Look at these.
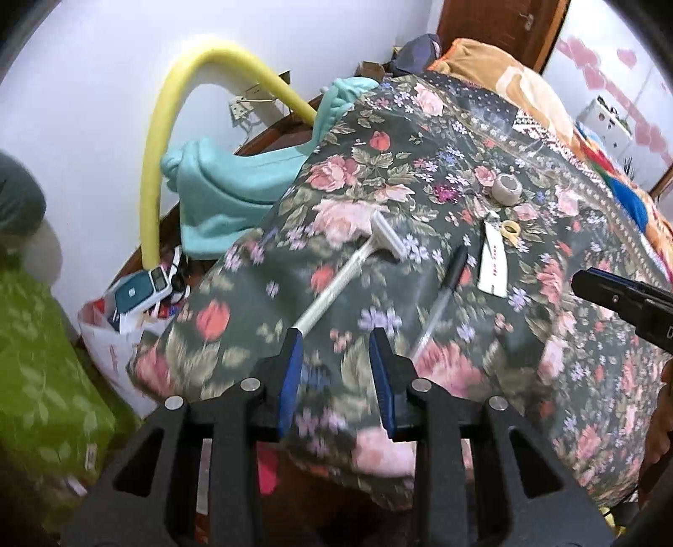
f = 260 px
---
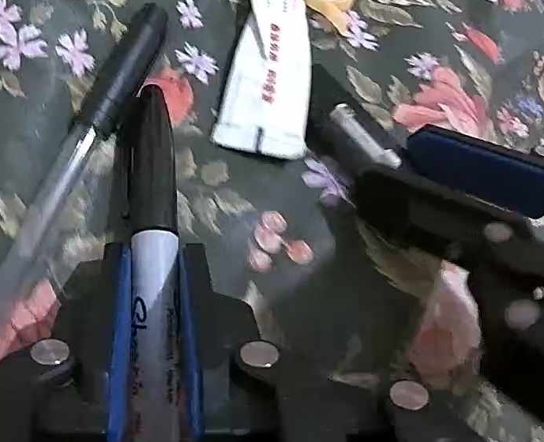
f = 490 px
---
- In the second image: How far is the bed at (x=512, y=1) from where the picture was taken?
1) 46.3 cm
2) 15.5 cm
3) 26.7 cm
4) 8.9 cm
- 3
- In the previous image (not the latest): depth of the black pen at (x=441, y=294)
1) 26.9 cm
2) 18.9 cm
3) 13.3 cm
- 2
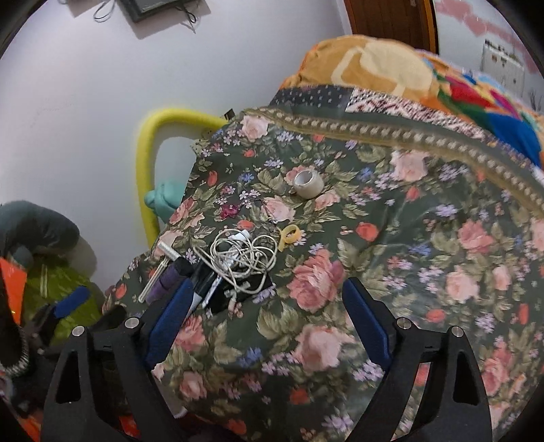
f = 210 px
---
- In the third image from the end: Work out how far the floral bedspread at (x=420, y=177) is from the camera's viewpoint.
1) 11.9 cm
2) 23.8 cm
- 2
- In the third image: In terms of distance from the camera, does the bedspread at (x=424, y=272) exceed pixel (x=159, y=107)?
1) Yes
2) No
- 2
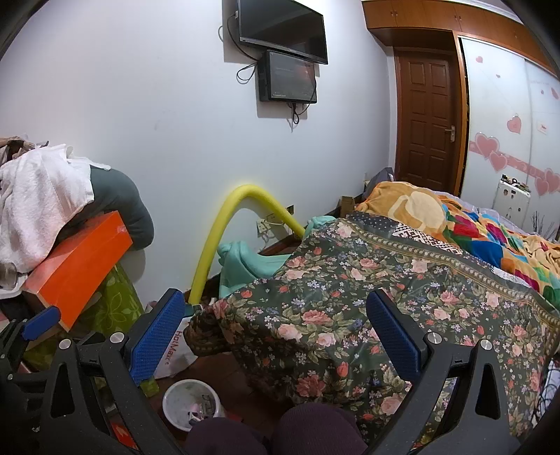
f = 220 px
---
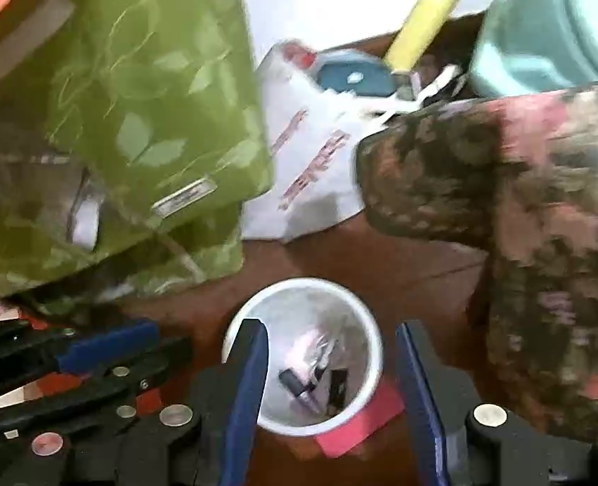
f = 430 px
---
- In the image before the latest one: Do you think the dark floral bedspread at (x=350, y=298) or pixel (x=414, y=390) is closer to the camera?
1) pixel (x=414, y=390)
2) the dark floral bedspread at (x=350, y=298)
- 1
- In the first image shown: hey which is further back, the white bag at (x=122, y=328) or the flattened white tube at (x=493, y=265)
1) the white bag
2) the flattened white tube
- 1
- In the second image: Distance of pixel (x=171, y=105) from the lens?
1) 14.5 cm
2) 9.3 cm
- 1
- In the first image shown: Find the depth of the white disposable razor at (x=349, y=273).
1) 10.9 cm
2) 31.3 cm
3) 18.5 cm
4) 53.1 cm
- 3
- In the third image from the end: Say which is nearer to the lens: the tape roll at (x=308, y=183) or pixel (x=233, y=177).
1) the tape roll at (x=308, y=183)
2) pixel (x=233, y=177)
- 1
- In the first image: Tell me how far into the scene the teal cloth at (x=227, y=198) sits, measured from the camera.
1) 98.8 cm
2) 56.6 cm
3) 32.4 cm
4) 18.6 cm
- 2
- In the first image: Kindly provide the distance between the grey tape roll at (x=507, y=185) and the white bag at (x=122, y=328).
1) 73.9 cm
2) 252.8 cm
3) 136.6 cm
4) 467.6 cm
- 1
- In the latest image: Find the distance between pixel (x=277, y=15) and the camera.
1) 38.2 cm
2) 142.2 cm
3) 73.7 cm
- 3
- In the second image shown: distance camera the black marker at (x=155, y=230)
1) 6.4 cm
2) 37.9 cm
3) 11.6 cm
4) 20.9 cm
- 3
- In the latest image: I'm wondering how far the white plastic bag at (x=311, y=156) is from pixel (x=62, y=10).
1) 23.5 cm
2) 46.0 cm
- 2
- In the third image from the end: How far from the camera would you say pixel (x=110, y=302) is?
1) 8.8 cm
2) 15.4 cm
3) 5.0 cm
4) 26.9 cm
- 4
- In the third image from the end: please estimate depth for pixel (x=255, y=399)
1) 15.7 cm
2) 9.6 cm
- 1
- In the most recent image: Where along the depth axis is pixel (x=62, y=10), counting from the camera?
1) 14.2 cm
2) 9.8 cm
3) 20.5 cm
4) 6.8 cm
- 3
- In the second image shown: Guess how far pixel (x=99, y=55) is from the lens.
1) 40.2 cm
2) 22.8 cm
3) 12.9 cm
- 3
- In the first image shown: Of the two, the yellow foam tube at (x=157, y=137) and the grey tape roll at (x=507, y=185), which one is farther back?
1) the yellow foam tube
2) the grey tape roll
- 1
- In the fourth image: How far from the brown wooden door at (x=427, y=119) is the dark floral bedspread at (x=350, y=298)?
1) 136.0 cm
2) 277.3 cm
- 2
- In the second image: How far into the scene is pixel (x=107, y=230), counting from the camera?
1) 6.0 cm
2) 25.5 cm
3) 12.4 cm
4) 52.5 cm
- 3
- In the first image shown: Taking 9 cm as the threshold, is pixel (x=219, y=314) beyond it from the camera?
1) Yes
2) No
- 1
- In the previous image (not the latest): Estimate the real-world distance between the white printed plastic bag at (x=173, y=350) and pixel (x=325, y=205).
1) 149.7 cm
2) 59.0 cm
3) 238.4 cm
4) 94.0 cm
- 1
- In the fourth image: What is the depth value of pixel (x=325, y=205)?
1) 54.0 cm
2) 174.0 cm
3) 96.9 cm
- 2
